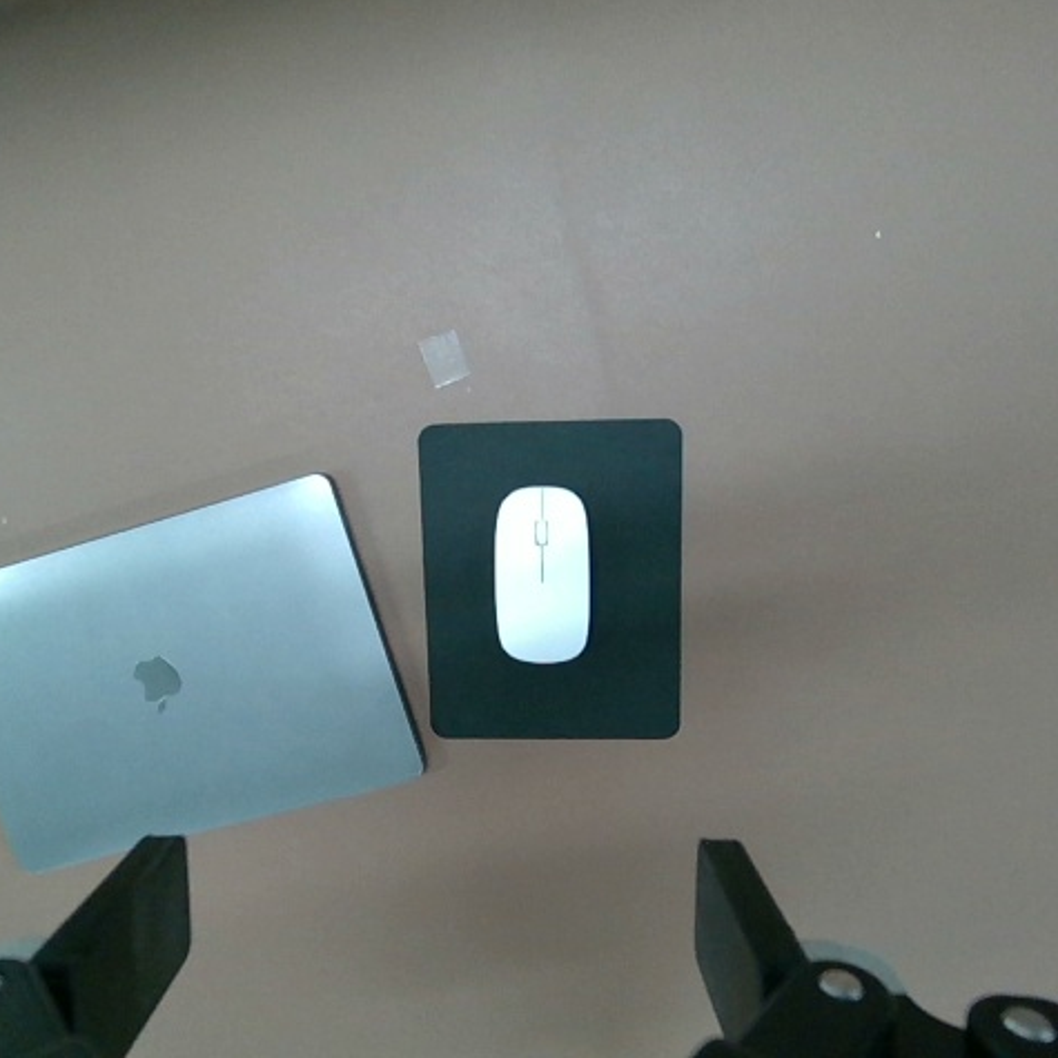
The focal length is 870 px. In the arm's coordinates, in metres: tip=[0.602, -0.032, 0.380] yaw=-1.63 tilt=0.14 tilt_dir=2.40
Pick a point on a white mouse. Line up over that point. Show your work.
White mouse: at (540, 546)
Spot straight below the gripper: (538, 512)
Gap right in the image ≈ 0.001 m
Gap up in the image ≈ -0.021 m
Image right, in the arm's axes = (cos(yaw), sin(yaw)) = (cos(-1.63), sin(-1.63)) = (-0.059, -0.998)
Image up, in the arm's axes = (-sin(yaw), cos(yaw)) = (0.998, -0.059)
Move = gap right × image right + gap up × image up = 0.001 × (-0.059, -0.998) + (-0.021) × (0.998, -0.059) = (-0.021, 0.000) m
Goal = tip + move = (0.602, -0.032) + (-0.021, 0.000) = (0.581, -0.032) m
Distance to move = √((-0.021)² + 0.000²) = 0.021 m
Lined up to begin with (within 0.02 m)? 0.021 ≥ 0.02, so no
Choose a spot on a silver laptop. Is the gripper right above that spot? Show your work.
Silver laptop: at (183, 673)
Spot straight below the gripper: (538, 512)
Gap right in the image ≈ -0.233 m
Gap up in the image ≈ -0.105 m
Image right, in the arm's axes = (cos(yaw), sin(yaw)) = (cos(-1.63), sin(-1.63)) = (-0.059, -0.998)
Image up, in the arm's axes = (-sin(yaw), cos(yaw)) = (0.998, -0.059)
Move = gap right × image right + gap up × image up = -0.233 × (-0.059, -0.998) + (-0.105) × (0.998, -0.059) = (-0.091, 0.239) m
Goal = tip + move = (0.602, -0.032) + (-0.091, 0.239) = (0.511, 0.207) m
Distance to move = √((-0.091)² + 0.239²) = 0.256 m
Lined up (within 0.02 m)? 0.256 ≥ 0.02, so no
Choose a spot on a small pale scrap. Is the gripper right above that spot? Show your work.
Small pale scrap: at (444, 357)
Spot straight below the gripper: (538, 512)
Gap right in the image ≈ -0.057 m
Gap up in the image ≈ 0.096 m
Image right, in the arm's axes = (cos(yaw), sin(yaw)) = (cos(-1.63), sin(-1.63)) = (-0.059, -0.998)
Image up, in the arm's axes = (-sin(yaw), cos(yaw)) = (0.998, -0.059)
Move = gap right × image right + gap up × image up = -0.057 × (-0.059, -0.998) + 0.096 × (0.998, -0.059) = (0.099, 0.051) m
Goal = tip + move = (0.602, -0.032) + (0.099, 0.051) = (0.701, 0.019) m
Distance to move = √(0.099² + 0.051²) = 0.111 m
Lined up (within 0.02 m)? 0.111 ≥ 0.02, so no
